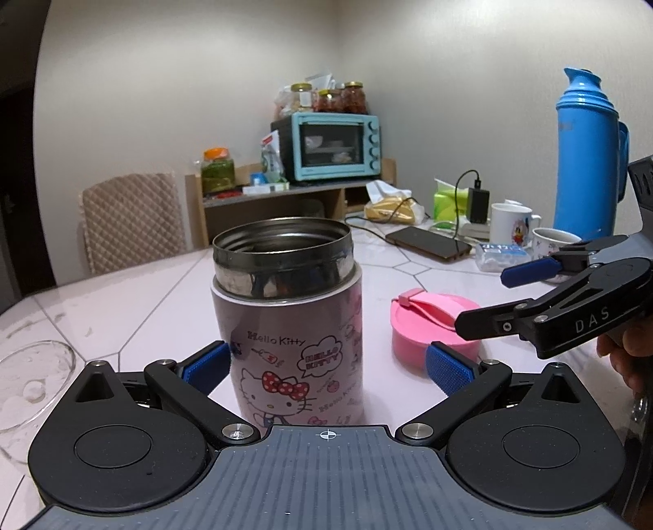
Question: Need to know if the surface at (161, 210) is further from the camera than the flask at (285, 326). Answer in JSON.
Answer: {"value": true}

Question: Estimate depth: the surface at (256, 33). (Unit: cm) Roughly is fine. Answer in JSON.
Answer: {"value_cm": 117}

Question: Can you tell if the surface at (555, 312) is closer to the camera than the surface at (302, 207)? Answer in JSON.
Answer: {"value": true}

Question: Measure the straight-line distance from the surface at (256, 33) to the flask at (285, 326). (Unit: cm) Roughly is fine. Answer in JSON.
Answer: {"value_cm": 163}

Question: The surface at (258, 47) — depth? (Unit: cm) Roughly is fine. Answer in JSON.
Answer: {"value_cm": 120}

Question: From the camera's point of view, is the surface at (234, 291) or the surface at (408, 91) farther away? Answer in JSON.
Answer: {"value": "surface at (408, 91)"}

